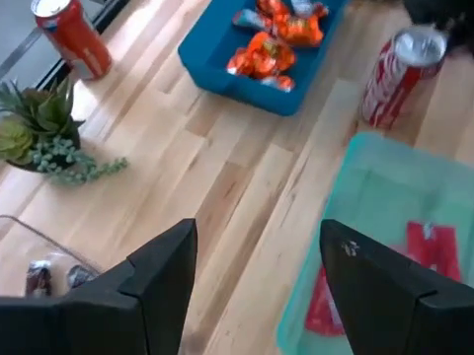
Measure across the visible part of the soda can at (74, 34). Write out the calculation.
Actual size ≈ 6.0 cm
Edges: (54, 46), (91, 25)
Size in the image = √((91 − 54)² + (46 − 25)²) = 43 px
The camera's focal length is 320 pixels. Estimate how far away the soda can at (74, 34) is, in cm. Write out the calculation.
Distance from the camera = focal length × actual size ÷ size in the image = 320 × 6.0 ÷ 43 = 44.7 cm
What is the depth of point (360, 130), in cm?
44.5
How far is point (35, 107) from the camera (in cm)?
38.8
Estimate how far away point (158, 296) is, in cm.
6.4
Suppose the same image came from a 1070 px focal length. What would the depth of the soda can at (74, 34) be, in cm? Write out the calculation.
Distance from the camera = focal length × actual size ÷ size in the image = 1070 × 6.0 ÷ 43 = 149.3 cm
